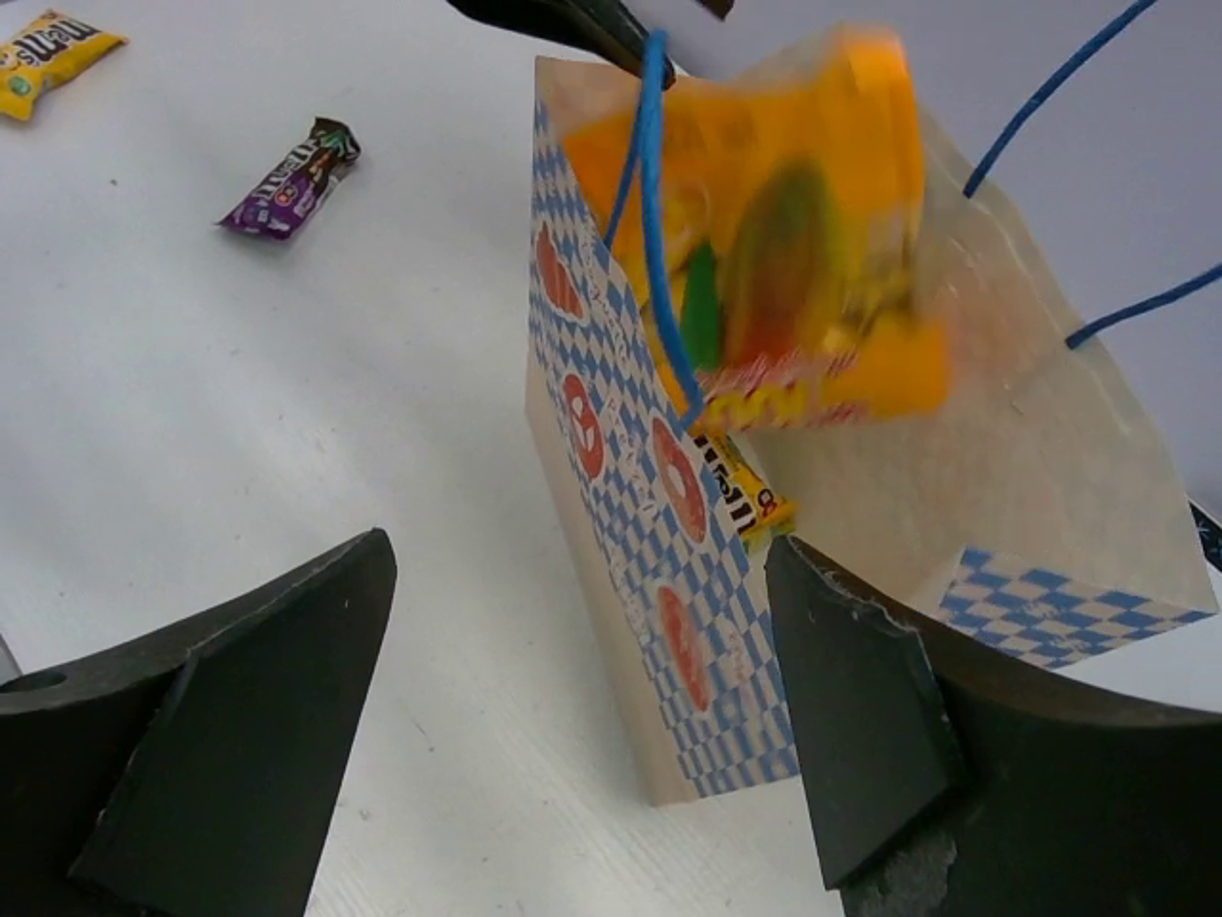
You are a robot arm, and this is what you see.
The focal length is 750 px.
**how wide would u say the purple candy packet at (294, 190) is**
4.4 cm

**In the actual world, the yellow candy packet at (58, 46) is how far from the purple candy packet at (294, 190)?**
25.8 cm

